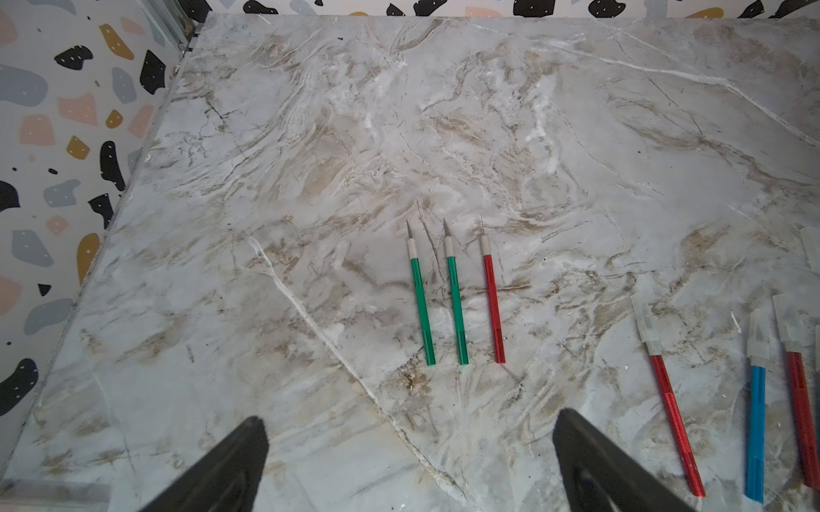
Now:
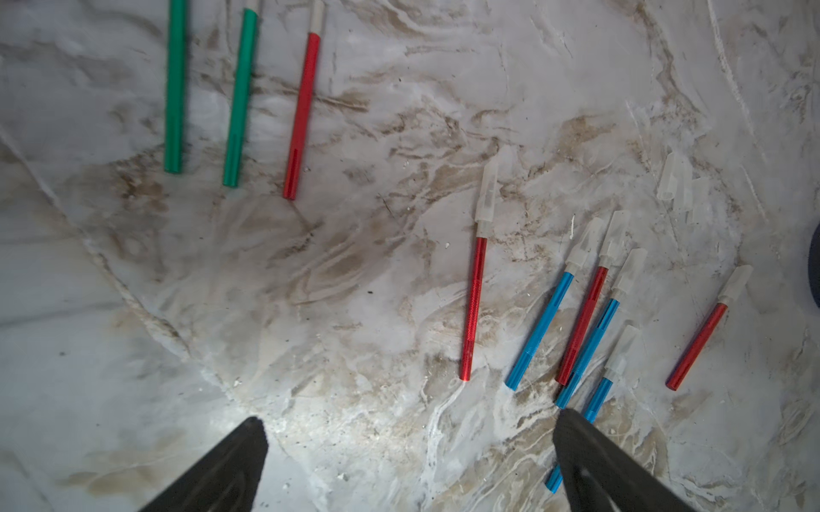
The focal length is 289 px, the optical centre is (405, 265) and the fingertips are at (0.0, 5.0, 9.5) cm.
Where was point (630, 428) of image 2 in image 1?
out of view
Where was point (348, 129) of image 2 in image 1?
[522, 302]
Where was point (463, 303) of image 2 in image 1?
[663, 416]
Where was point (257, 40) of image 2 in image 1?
[456, 269]
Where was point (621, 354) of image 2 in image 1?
out of view
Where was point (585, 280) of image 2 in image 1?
[779, 368]
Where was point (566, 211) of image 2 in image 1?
[722, 309]
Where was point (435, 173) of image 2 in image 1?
[593, 313]
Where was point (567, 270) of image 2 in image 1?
[754, 364]
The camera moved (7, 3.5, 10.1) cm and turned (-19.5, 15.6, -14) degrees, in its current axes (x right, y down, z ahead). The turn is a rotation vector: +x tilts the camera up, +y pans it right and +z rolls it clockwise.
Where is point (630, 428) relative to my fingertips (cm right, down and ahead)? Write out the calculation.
Match in image 1: out of view, so can't triangulate
Depth by eye ≈ 25.2 cm
Right of the camera ≈ 19.7 cm
Down from the camera ≈ 13.3 cm
Offset = (right, down, depth) − fingertips = (19.7, 13.3, 25.2) − (0.0, 5.0, 9.5) = (19.7, 8.3, 15.7) cm
Is that point where the fingertips would close? no
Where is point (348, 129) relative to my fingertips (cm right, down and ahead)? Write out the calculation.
Match in image 1: (522, 302)
Lens distortion: small, but non-square pixels can throw off triangulation
Depth by eye ≈ 18.4 cm
Right of the camera ≈ -3.6 cm
Down from the camera ≈ -8.2 cm
Offset = (right, down, depth) − fingertips = (-3.6, -8.2, 18.4) − (0.0, 5.0, 9.5) = (-3.6, -13.2, 8.9) cm
Is that point where the fingertips would close? no
